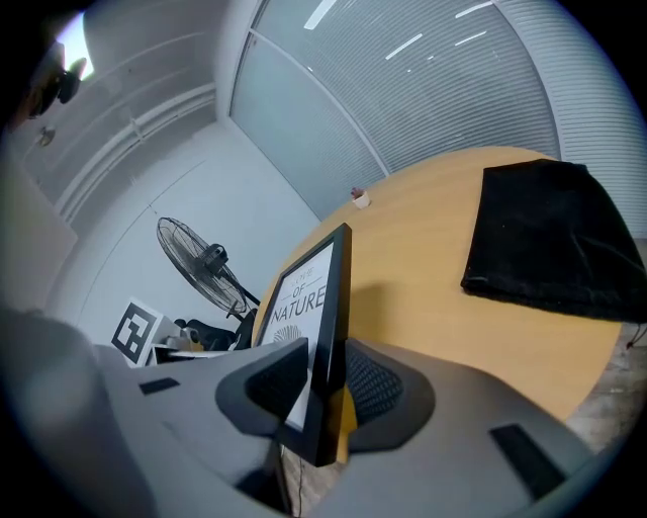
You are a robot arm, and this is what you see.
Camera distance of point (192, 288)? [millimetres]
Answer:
1362
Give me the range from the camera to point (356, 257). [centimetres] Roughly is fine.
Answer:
34
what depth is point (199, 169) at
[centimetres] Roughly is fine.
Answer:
138
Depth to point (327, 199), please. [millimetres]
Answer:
1599
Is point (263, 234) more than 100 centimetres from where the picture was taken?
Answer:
yes
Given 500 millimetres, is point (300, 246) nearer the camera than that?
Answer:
no
